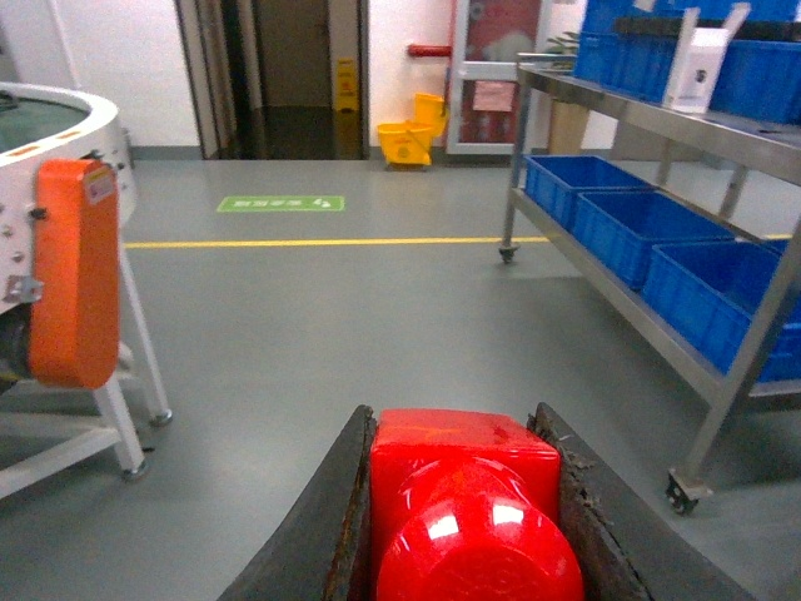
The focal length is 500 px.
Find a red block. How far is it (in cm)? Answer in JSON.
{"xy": [463, 482], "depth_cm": 7.4}
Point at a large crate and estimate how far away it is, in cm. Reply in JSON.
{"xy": [707, 288], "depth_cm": 120.5}
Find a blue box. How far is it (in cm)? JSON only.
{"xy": [618, 226], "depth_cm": 155.3}
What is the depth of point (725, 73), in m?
1.345
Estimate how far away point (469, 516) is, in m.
0.067
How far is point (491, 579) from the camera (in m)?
0.064
